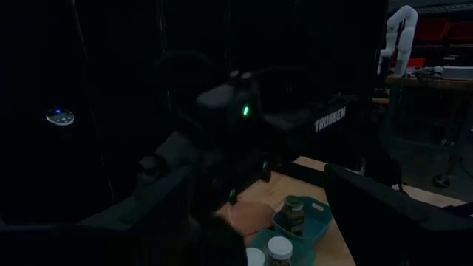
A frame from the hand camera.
Input: Please report the distance between the fingertips and the lid at x=279, y=244.
(A) 387 millimetres
(B) 104 millimetres
(C) 201 millimetres
Output: A
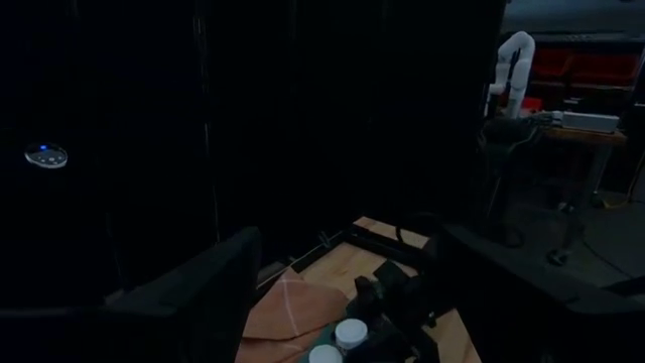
Input: Please report the distance between the fingertips and the lid at x=353, y=328.
(A) 251 millimetres
(B) 637 millimetres
(C) 400 millimetres
Output: C
